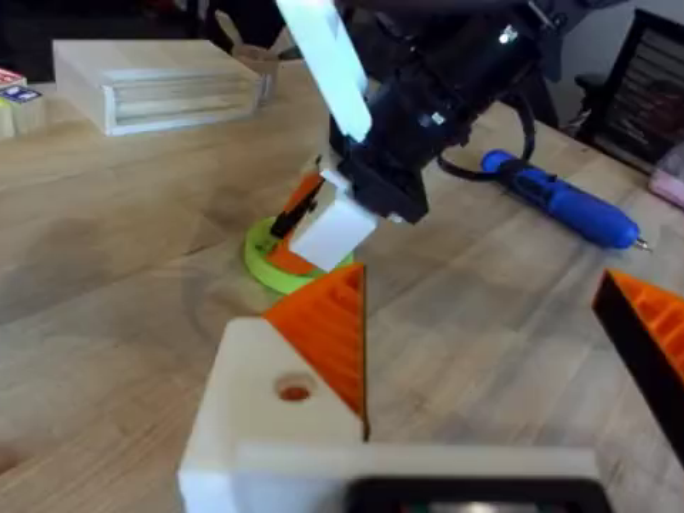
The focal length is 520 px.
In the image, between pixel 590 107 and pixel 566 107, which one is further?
pixel 566 107

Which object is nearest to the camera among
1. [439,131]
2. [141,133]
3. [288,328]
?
[288,328]

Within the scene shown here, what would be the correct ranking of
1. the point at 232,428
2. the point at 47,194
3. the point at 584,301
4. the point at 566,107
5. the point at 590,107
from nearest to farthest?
the point at 232,428 < the point at 47,194 < the point at 584,301 < the point at 590,107 < the point at 566,107

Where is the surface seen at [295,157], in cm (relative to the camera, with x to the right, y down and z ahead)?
(-5.3, -11.4, 60.0)

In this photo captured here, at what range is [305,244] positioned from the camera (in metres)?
0.35

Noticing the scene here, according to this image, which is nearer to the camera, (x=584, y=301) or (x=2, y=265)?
(x=2, y=265)

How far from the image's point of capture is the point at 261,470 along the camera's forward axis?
91 mm

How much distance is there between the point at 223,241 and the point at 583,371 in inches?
12.77

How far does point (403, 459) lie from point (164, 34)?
3336mm

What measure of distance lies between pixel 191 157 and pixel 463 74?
33.0cm

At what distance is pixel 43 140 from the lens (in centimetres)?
50.2

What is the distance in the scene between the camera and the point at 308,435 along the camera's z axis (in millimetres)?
99

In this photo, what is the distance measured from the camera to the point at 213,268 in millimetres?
415

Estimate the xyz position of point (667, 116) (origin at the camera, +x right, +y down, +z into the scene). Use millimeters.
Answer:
(1050, -452, 1643)

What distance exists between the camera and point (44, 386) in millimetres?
302

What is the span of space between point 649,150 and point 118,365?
186.2 cm

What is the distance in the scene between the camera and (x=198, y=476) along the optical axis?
9.3cm

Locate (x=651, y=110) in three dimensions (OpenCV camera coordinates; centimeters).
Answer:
(100.7, -47.4, 165.7)

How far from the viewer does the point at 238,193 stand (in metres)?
0.51

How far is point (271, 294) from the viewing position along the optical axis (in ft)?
1.34

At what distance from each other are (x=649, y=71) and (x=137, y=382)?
1824 millimetres

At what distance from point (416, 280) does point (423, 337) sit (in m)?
0.07

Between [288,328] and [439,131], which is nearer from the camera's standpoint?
[288,328]
